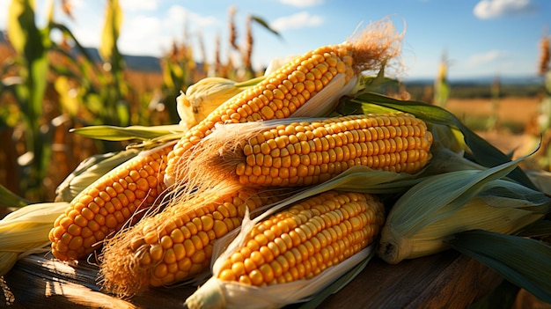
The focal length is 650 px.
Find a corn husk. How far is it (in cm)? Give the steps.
Pixel: (459, 210)
Edges: (381, 233), (545, 194)
Apparent size = sqrt((545 - 381)^2 + (233 - 194)^2) = 169 px
Real size ≈ 13.6 cm
Depth = focal length * real size / apparent size = 650 * 13.6 / 169 = 52.3 cm
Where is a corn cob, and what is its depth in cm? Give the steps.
Pixel: (312, 150)
Edges: (188, 162), (431, 139)
Apparent size = sqrt((431 - 188)^2 + (162 - 139)^2) = 244 px
Real size ≈ 19.3 cm
Depth = focal length * real size / apparent size = 650 * 19.3 / 244 = 51.4 cm
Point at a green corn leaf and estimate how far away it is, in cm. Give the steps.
Pixel: (444, 119)
Edges: (363, 92), (535, 186)
Apparent size = sqrt((535 - 363)^2 + (186 - 92)^2) = 196 px
Real size ≈ 18.9 cm
Depth = focal length * real size / apparent size = 650 * 18.9 / 196 = 62.7 cm
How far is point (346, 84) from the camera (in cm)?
59.4
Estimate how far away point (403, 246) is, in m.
0.507
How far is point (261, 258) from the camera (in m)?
0.451
